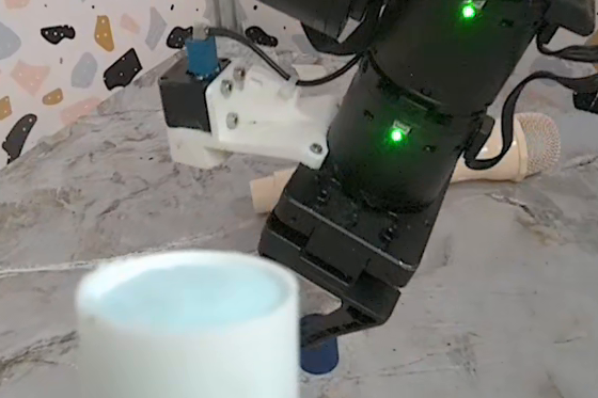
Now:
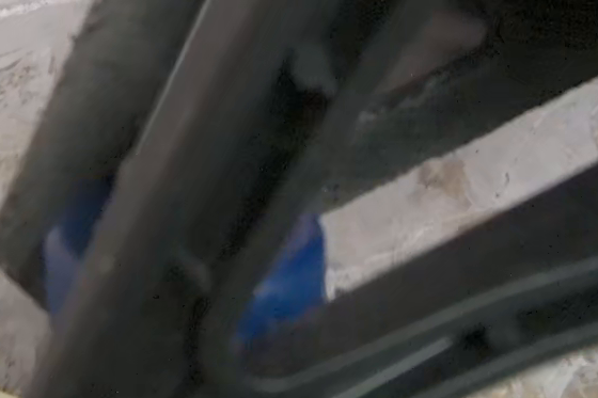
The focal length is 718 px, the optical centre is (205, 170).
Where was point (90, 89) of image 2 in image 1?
moved
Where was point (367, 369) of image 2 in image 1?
moved
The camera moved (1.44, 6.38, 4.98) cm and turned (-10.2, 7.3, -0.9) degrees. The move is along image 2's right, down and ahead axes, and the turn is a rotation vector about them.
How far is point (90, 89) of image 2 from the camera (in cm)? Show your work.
Match in image 1: it moved, so can't triangulate
Depth: about 7.1 cm
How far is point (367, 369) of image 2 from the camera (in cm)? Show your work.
Match in image 1: it moved, so can't triangulate
Depth: about 5.3 cm
